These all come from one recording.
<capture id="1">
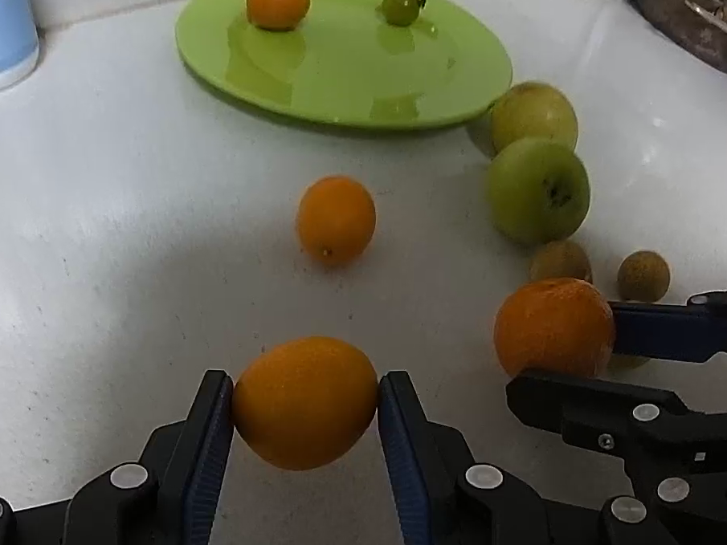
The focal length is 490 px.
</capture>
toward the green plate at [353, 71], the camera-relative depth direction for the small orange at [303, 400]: farther
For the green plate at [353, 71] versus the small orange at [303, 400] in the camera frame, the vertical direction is up.
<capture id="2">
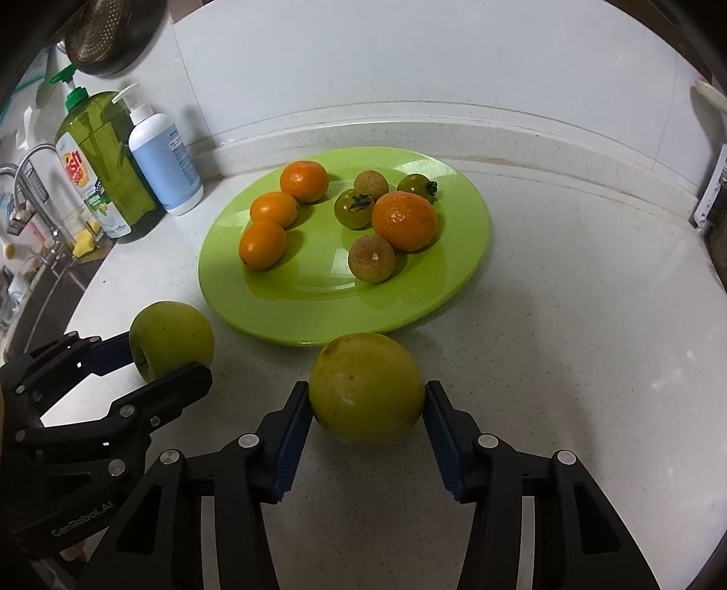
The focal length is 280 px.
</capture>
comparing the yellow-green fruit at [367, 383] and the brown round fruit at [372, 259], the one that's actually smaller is the brown round fruit.
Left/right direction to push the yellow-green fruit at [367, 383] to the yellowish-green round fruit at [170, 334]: left.
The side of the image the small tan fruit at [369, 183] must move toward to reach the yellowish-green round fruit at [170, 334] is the left.
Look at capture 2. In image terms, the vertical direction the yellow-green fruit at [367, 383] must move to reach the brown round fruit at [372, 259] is up.
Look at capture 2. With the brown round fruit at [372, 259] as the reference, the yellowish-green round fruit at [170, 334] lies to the left in the picture.
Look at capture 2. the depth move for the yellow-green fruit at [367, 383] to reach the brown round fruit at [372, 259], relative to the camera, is farther
